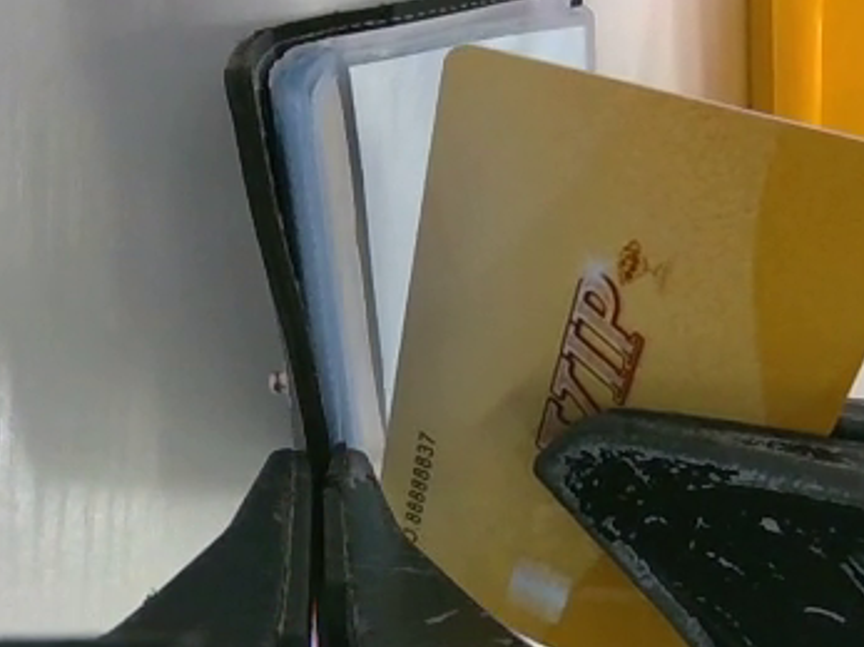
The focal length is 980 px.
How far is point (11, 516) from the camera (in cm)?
17.7
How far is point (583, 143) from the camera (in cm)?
12.3
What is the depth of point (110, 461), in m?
0.186
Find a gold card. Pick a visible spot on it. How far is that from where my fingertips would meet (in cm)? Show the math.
Where the fingertips would meet: at (322, 475), depth ≈ 14.9 cm
Gold card: at (633, 247), depth ≈ 12.2 cm
Forward = object depth - fingertip depth = 12.2 - 14.9 = -2.7 cm
Right of the fingertips ≈ 3.9 cm
Down from the fingertips ≈ -3.2 cm
Straight-line distance = √(forward² + right² + down²) = √((-2.7)² + 3.9² + (-3.2)²) = 5.7 cm
